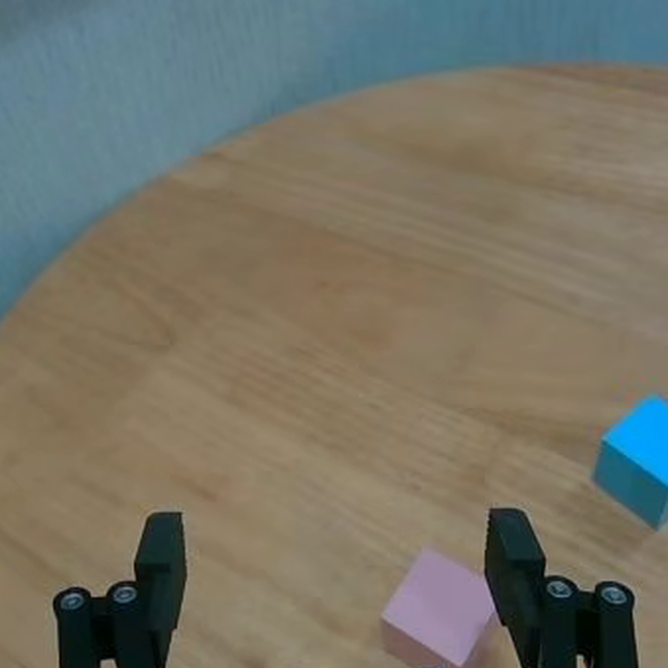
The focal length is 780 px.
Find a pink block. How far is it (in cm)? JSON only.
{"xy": [438, 617], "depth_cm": 25.1}
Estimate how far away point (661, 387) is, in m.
0.332
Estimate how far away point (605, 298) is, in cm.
37.0
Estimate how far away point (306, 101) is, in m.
0.550
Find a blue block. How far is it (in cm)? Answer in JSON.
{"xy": [657, 456], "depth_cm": 27.8}
